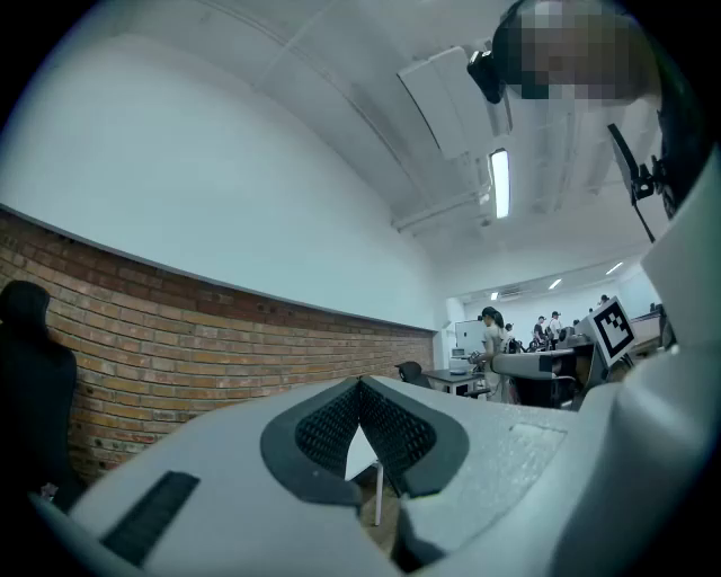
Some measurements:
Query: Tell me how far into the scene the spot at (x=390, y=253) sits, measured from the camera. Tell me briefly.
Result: Approximately 207 centimetres.
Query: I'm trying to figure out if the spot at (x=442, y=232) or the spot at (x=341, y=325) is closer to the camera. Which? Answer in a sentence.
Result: It looks like the spot at (x=341, y=325) is nearer.
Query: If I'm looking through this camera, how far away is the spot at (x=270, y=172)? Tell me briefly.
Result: Roughly 91 centimetres from the viewpoint.
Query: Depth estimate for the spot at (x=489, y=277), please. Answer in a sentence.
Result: That's 293 centimetres.
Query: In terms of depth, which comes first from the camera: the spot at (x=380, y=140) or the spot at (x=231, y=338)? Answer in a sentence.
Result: The spot at (x=231, y=338) is closer to the camera.
